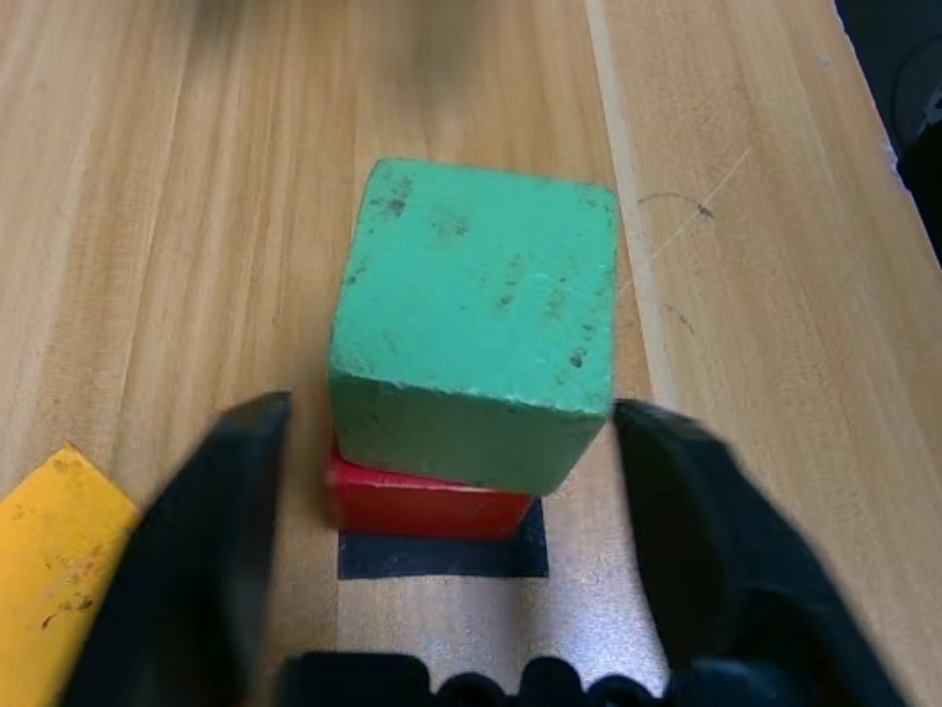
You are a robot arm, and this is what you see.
Question: In the wrist camera's frame, what's the left/right, up/down and forward/back translation from the red block located at x=376, y=501 to the green block located at x=471, y=362?
Answer: Right: 1.5cm, up: 2.6cm, back: 4.9cm

Question: Considering the gripper fingers open to 2.1cm, is the green block located at x=471, y=362 narrow enough to fit between them?
Answer: No

